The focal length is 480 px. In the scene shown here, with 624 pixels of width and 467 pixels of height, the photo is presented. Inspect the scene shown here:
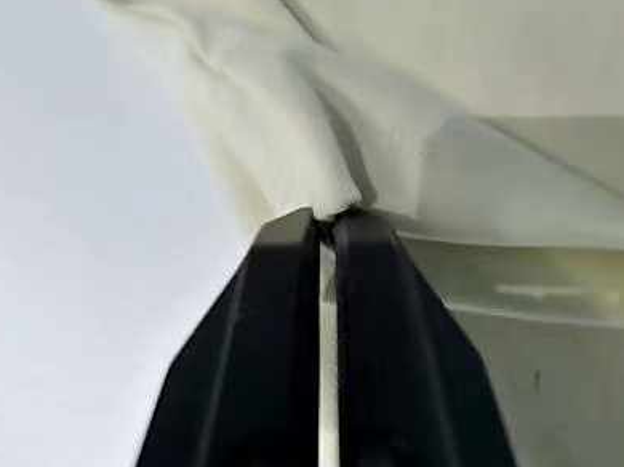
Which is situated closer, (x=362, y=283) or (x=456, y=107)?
(x=362, y=283)

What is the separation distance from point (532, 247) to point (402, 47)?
58mm

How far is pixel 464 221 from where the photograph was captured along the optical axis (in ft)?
0.309

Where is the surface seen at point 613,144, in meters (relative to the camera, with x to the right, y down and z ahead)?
(0.065, -0.019, 0.097)

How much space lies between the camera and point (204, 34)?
10.9cm

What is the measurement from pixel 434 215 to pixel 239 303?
4.5 centimetres

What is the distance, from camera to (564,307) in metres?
0.092

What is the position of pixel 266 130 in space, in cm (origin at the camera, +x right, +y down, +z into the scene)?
(-0.9, -2.1, 10.1)

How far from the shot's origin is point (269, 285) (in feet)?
0.233

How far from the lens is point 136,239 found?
12.1cm

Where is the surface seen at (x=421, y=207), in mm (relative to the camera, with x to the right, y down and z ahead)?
(22, -5, 96)

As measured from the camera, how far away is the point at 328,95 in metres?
0.102

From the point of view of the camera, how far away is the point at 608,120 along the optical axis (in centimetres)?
9.9

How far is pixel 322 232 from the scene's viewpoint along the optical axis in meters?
0.086

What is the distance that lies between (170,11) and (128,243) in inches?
2.15

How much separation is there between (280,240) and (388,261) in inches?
0.70

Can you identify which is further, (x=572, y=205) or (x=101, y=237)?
(x=101, y=237)

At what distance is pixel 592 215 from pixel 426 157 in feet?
0.114

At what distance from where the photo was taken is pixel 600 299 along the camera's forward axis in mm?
91
